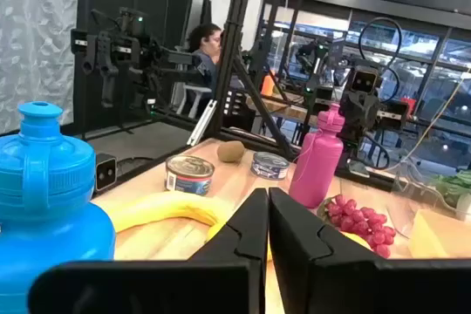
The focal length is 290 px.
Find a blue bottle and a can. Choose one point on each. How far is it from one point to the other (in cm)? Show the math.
Blue bottle: pixel (39, 228), depth ≈ 13.8 cm
Can: pixel (190, 170), depth ≈ 48.3 cm
Gap in the image plane ≈ 1.3 cm
Depth gap = 48.3 − 13.8 = 34.5 cm
Straight-line distance = √(gap in the image plane² + depth gap²) = √(1.3² + 34.5²) = 34.5 cm
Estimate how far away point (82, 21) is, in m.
2.232
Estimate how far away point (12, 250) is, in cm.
13.2
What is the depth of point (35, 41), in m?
1.937
